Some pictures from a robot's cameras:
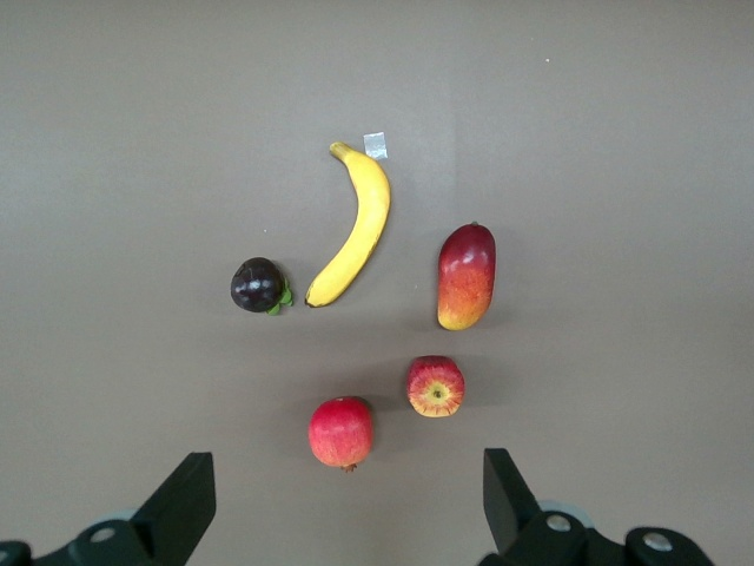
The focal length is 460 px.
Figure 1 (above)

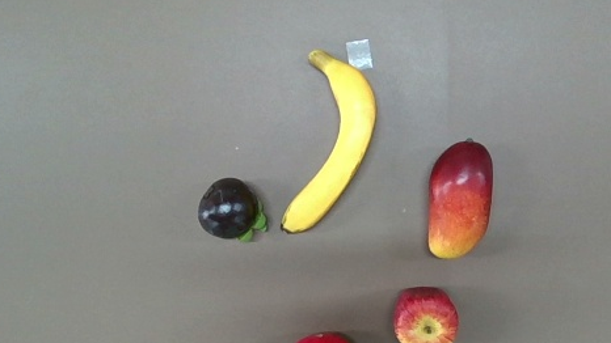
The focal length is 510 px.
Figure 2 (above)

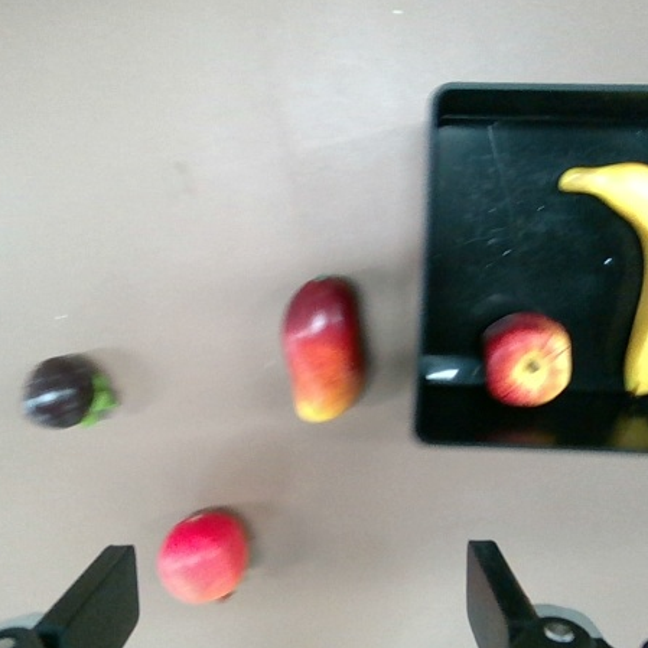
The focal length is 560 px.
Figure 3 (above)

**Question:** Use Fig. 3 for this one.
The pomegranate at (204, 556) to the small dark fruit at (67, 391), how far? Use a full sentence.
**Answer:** The pomegranate at (204, 556) and the small dark fruit at (67, 391) sit about 18.6 cm from each other.

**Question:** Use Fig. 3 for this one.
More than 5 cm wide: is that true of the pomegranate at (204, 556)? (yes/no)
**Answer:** Yes.

